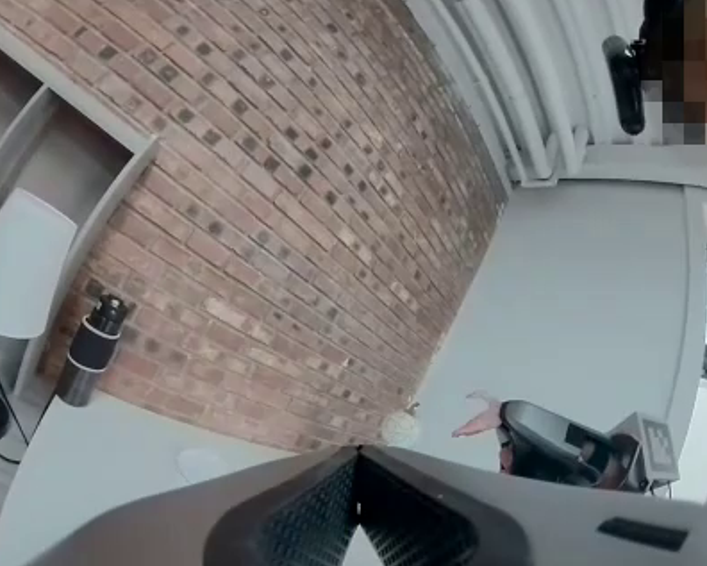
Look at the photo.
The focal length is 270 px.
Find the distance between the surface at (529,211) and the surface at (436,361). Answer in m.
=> About 1.141 m
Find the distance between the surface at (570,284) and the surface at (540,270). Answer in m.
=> About 0.182 m
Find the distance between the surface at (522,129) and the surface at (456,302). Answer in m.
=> About 0.972 m
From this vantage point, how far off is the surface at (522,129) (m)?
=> About 1.174 m
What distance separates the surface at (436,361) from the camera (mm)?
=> About 1335 mm
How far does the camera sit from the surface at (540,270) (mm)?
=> About 1318 mm
